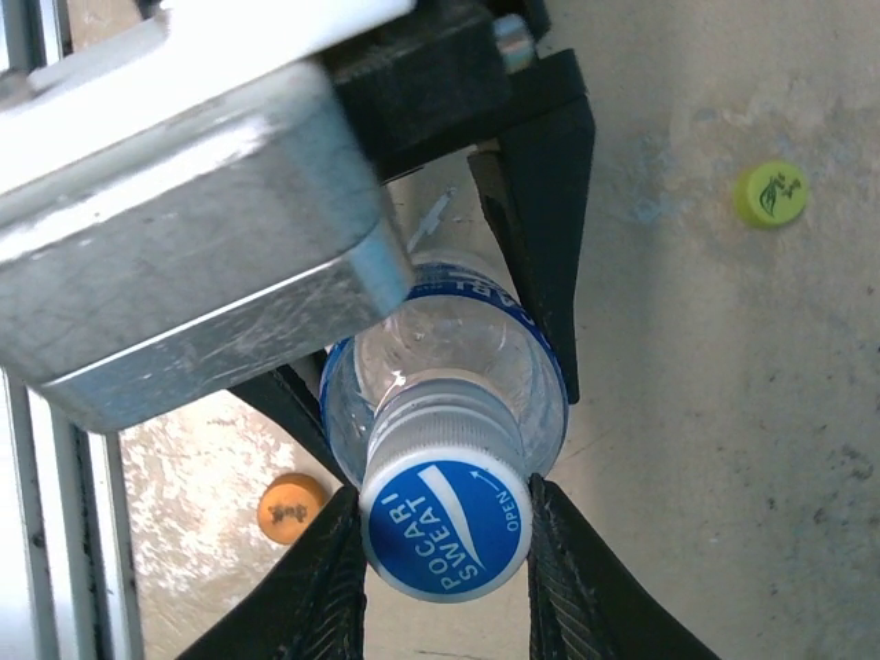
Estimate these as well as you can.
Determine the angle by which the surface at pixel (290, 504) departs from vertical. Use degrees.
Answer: 84
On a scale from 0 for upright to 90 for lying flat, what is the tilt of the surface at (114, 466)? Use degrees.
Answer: 90
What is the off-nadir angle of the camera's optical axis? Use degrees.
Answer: 4
